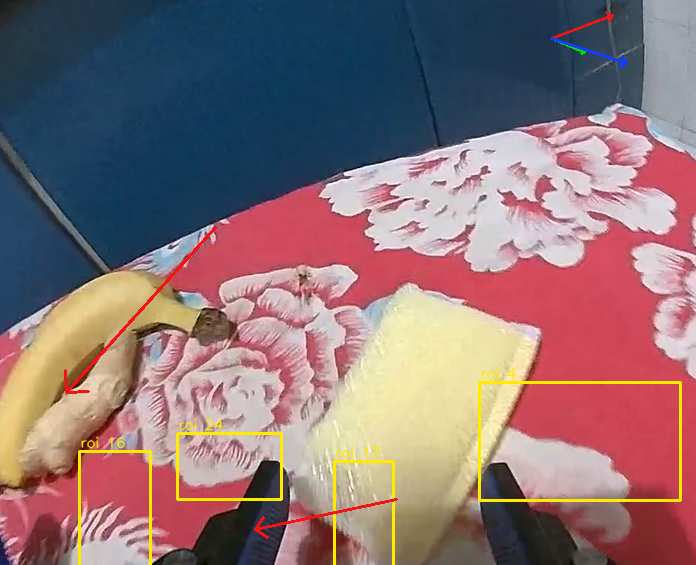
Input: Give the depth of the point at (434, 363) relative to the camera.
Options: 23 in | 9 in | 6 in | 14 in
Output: 6 in
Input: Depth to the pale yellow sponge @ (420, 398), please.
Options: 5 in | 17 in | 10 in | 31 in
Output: 5 in
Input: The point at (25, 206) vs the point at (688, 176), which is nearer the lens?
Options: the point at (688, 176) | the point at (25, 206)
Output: the point at (688, 176)
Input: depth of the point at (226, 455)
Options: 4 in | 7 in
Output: 7 in
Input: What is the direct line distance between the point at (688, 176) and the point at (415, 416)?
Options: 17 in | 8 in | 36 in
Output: 8 in
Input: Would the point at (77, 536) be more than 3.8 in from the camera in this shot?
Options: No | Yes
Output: Yes
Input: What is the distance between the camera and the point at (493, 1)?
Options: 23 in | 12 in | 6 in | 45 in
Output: 23 in
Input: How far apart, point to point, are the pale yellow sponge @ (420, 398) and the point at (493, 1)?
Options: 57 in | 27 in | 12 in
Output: 27 in
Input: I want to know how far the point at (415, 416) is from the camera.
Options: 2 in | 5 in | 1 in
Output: 5 in
